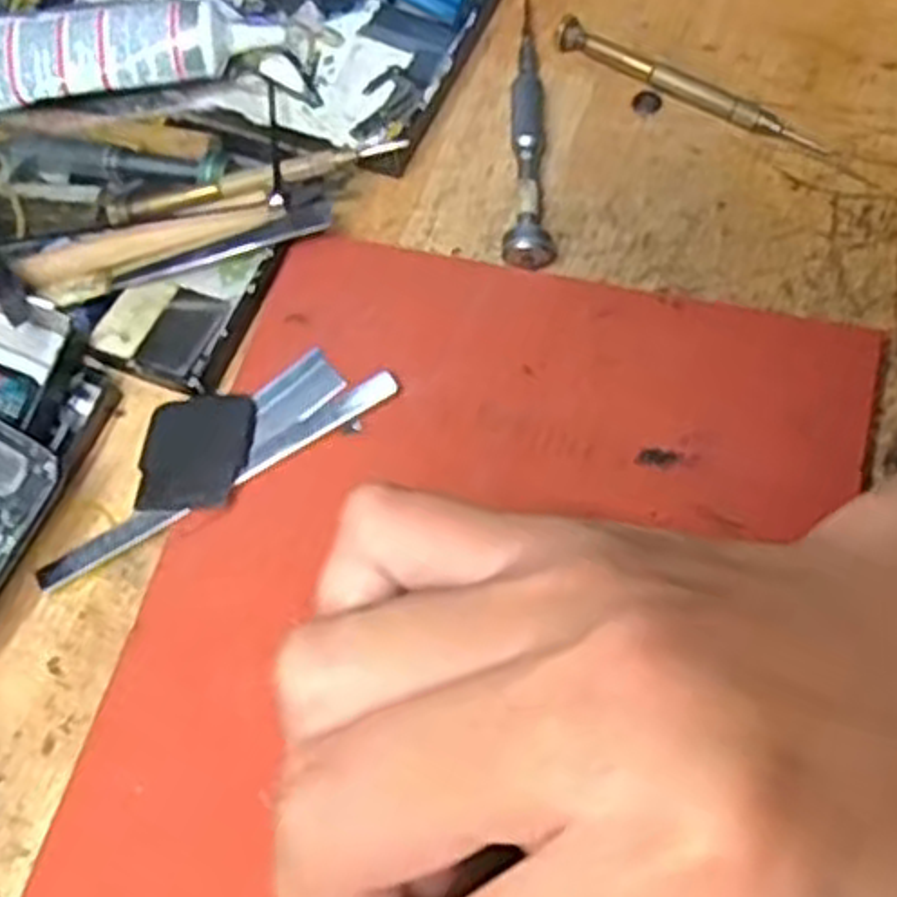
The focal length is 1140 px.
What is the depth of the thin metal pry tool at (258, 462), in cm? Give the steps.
Edge pixels: (38, 583), (395, 380)
Physical size across the view ~ 13.3 cm
Size in the image = sqrt((395 - 38)**2 + (583 - 380)**2) = 411 px
Depth = focal length * physical size / size in the image = 1140 * 13.3 / 411 = 36.9 cm
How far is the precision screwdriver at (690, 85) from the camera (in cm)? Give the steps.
Edge pixels: (558, 29), (821, 155)
Physical size across the view ~ 10.9 cm
Size in the image = sqrt((821 - 558)**2 + (155 - 29)**2) = 292 px
Depth = focal length * physical size / size in the image = 1140 * 10.9 / 292 = 42.6 cm
